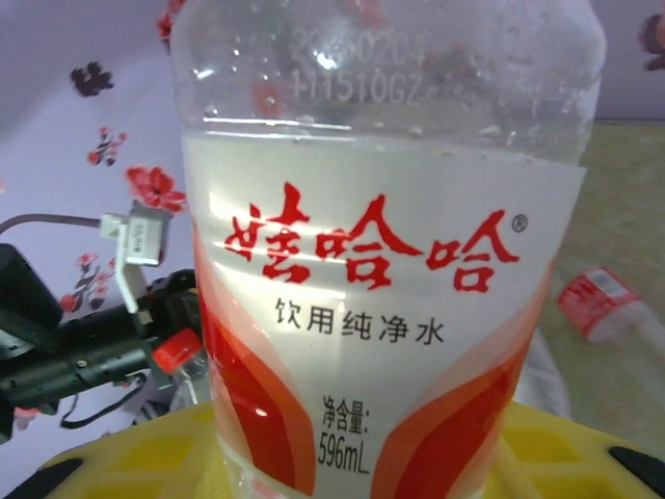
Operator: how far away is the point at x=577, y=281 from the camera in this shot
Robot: Approx. 40.2 cm
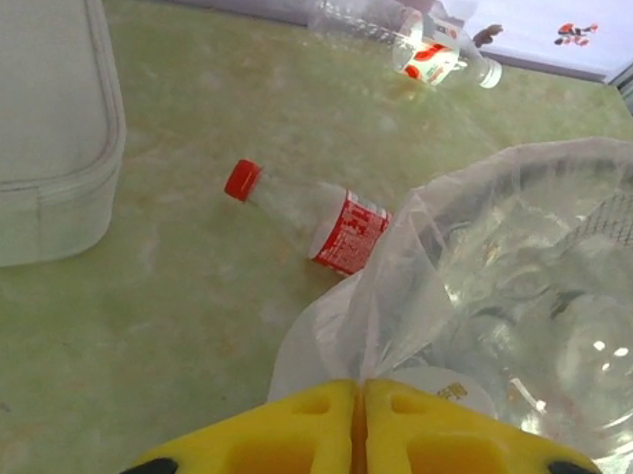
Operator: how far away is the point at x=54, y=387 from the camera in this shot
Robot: Approx. 33.8 cm
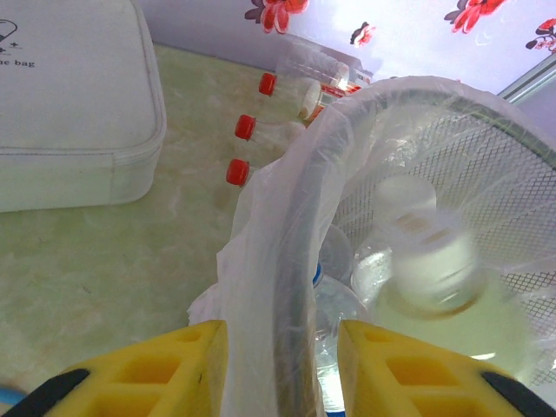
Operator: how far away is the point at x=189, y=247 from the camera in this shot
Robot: Approx. 37.4 cm
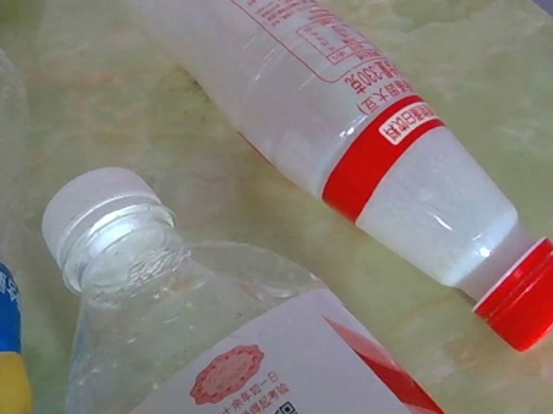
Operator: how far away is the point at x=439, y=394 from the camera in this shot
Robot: Approx. 16.4 cm
